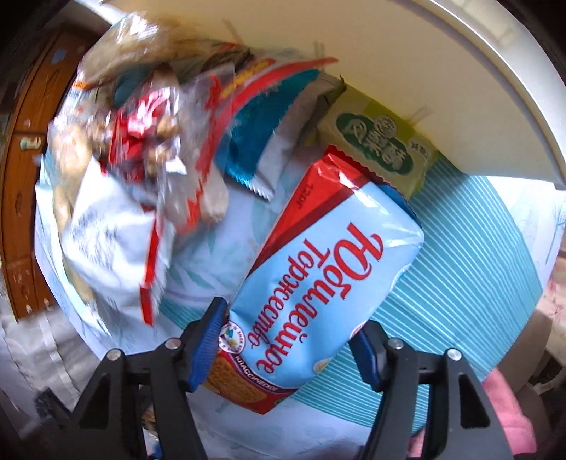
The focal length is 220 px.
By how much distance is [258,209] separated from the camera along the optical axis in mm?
123

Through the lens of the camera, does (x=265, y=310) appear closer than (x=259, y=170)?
Yes

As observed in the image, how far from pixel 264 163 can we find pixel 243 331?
9.0 cm

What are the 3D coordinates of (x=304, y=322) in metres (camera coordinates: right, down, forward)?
(0.008, 0.032, 0.083)

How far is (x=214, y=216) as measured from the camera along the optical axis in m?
0.125

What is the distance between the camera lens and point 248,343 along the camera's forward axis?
0.092m

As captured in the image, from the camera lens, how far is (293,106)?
0.108 m

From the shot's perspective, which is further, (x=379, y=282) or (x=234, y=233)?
(x=234, y=233)

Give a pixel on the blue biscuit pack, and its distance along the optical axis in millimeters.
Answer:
(318, 276), 79 millimeters

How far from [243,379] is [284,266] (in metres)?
0.067

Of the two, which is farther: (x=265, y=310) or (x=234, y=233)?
(x=234, y=233)

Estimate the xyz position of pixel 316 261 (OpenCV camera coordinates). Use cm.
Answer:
(1.2, 0.7, 7.8)

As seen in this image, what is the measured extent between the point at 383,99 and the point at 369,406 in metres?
0.233

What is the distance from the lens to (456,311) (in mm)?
116

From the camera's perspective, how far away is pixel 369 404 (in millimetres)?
139

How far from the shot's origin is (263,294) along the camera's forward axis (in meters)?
0.087

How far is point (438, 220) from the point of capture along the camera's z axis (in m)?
0.109

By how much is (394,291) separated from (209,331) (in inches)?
4.26
